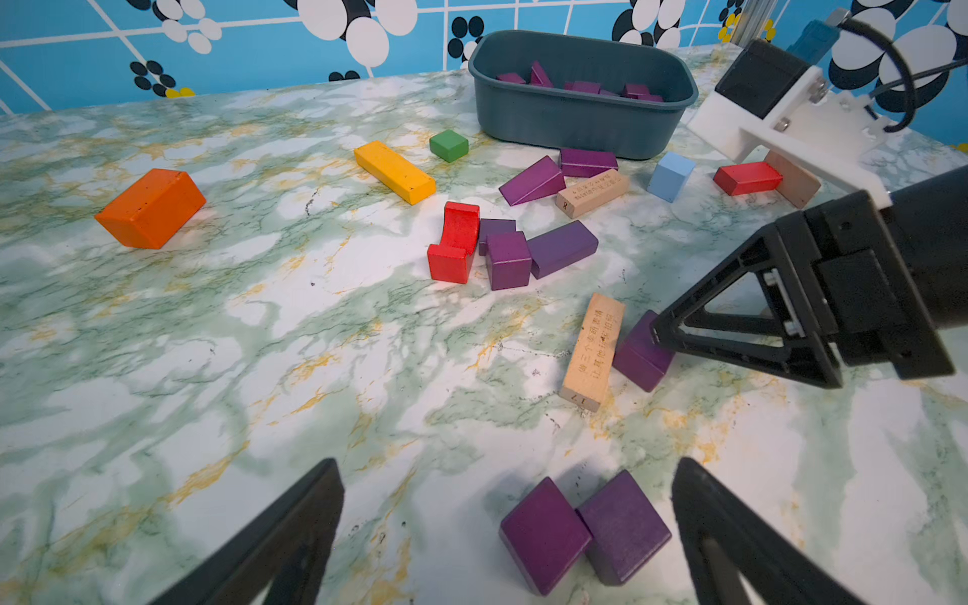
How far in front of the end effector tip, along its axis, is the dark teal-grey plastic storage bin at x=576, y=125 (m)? 0.328 metres.
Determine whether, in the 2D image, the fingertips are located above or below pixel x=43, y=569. Above.
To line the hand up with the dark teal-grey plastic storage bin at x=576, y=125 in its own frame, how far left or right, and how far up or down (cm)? Right 8.0 centimetres, then up 6.5 centimetres.
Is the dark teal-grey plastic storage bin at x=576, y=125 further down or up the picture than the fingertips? Up.
